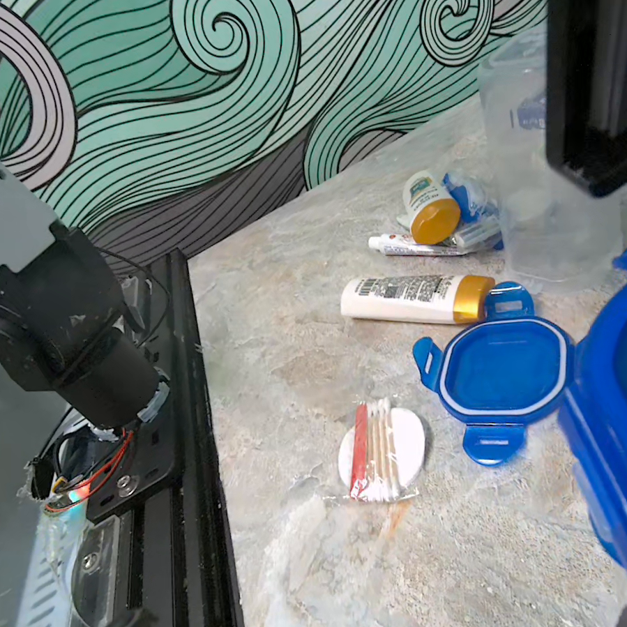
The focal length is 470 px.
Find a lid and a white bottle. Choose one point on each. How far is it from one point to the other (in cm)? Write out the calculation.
Lid: pixel (498, 375), depth ≈ 29.8 cm
White bottle: pixel (442, 299), depth ≈ 33.8 cm
Gap across the image ≈ 5.8 cm
Depth gap = 33.8 - 29.8 = 4.0 cm
Straight-line distance = √(gap across the image² + depth gap²) = √(5.8² + 4.0²) = 7.0 cm
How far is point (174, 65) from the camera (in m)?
0.551
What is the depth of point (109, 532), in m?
0.322
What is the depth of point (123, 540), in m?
0.316
